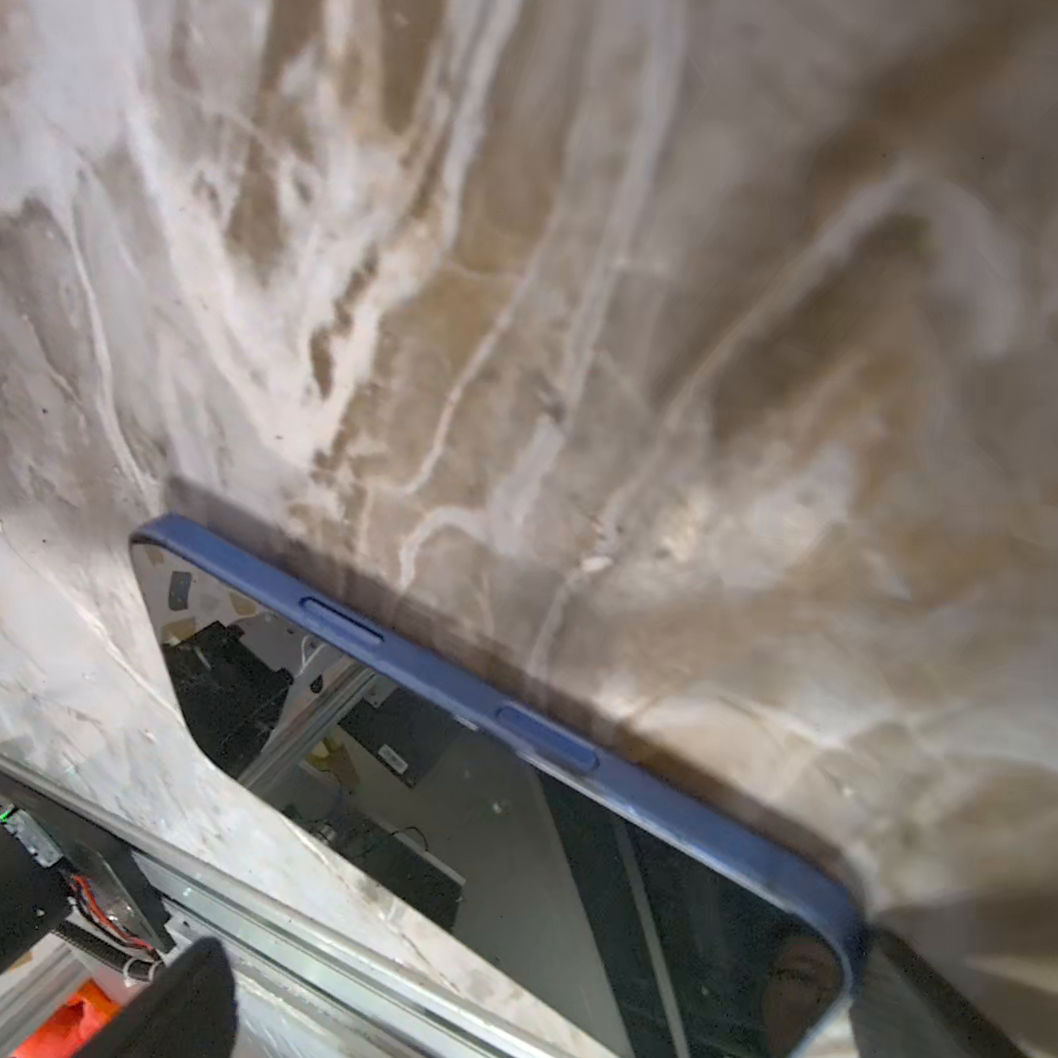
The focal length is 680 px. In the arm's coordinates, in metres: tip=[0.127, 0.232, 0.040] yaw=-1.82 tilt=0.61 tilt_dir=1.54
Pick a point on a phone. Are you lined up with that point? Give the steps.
Phone: at (663, 923)
Spot straight below the gripper: (607, 865)
Error right in the image: about 0.010 m
Error up in the image: about -0.008 m
Image right, in the arm's axes = (cos(yaw), sin(yaw)) = (cos(-1.82), sin(-1.82)) = (-0.247, -0.969)
Image up, in the arm's axes = (-sin(yaw), cos(yaw)) = (0.969, -0.247)
Move = error right * image right + error up * image up = 0.010 * (-0.247, -0.969) + (-0.008) * (0.969, -0.247) = (-0.010, -0.008) m
Goal = tip + move = (0.127, 0.232) + (-0.010, -0.008) = (0.117, 0.224) m
Distance to move = sqrt((-0.010)^2 + (-0.008)^2) = 0.013 m
Lined up (within 0.02 m)? 0.013 < 0.02, so yes
